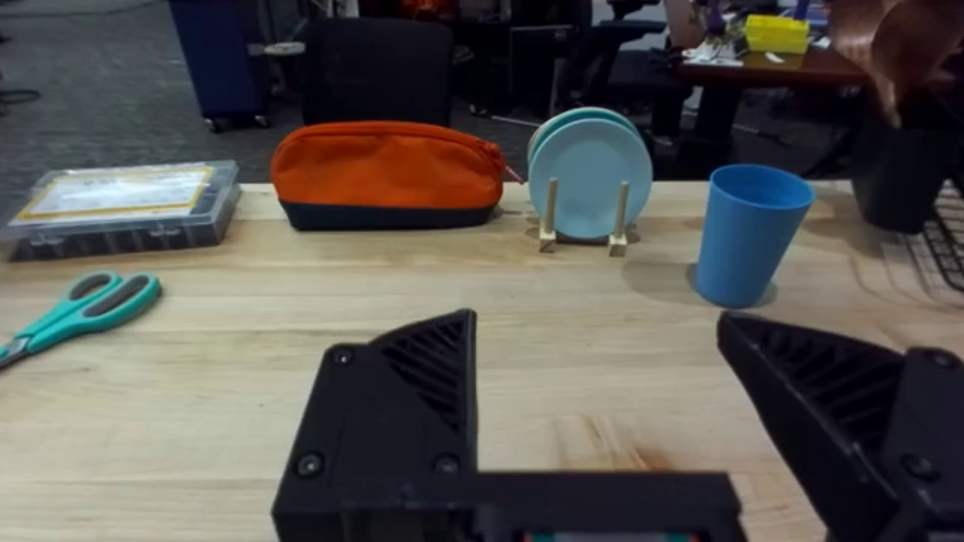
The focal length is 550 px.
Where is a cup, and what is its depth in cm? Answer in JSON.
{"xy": [749, 232], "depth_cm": 42.0}
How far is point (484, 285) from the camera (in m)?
0.495
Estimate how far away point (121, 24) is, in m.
5.212
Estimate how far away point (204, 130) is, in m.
3.200
